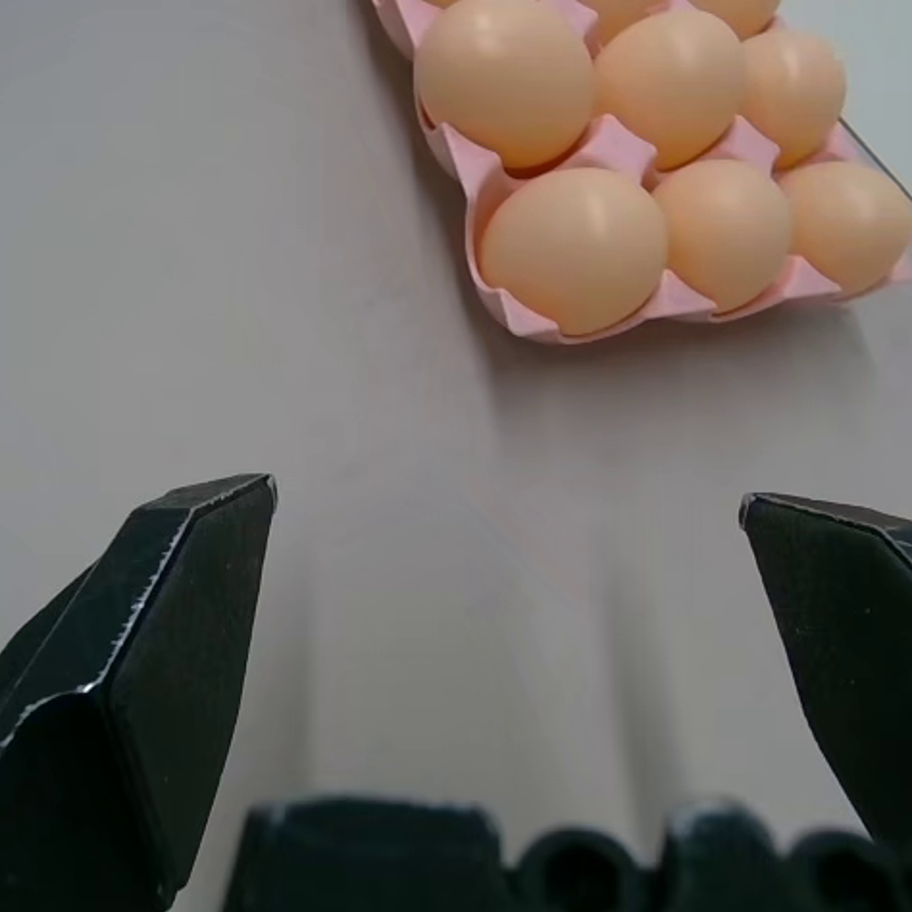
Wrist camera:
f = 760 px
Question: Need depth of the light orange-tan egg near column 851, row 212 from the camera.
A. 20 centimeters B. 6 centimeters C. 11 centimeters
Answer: A. 20 centimeters

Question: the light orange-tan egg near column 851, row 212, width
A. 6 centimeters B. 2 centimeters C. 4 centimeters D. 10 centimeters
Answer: C. 4 centimeters

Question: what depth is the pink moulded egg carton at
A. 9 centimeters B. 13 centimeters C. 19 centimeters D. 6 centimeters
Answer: C. 19 centimeters

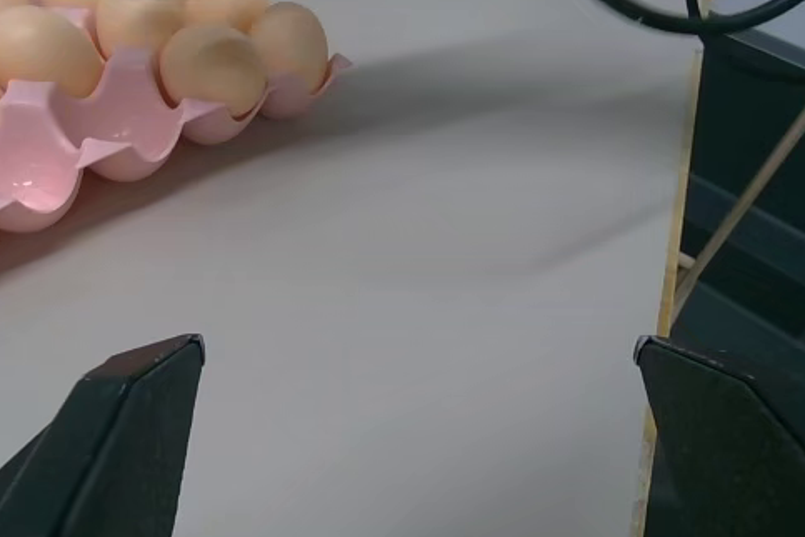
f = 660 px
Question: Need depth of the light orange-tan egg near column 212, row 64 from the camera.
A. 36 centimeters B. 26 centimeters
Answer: B. 26 centimeters

